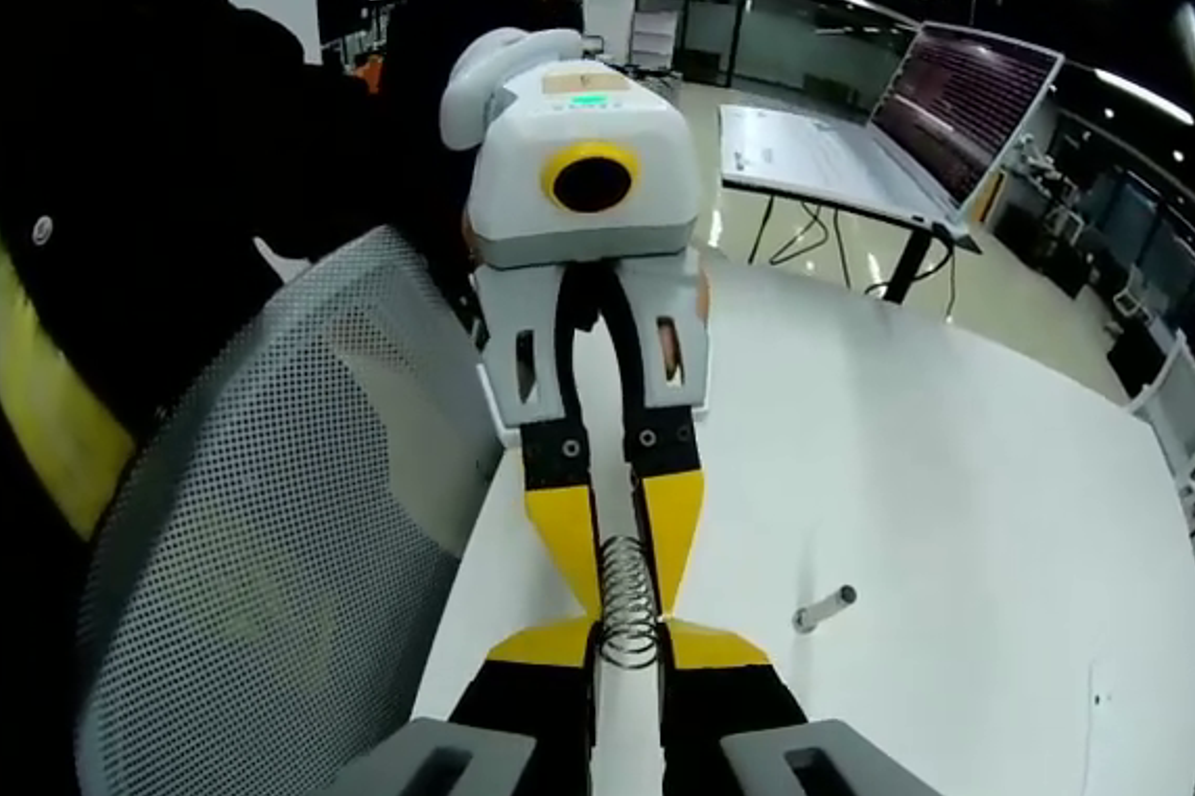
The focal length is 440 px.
distance from camera to the spring? Report lengths in millimetres.
117
Set the gripper width for the spring: how wide is it? Report lengths in millimetres.
16
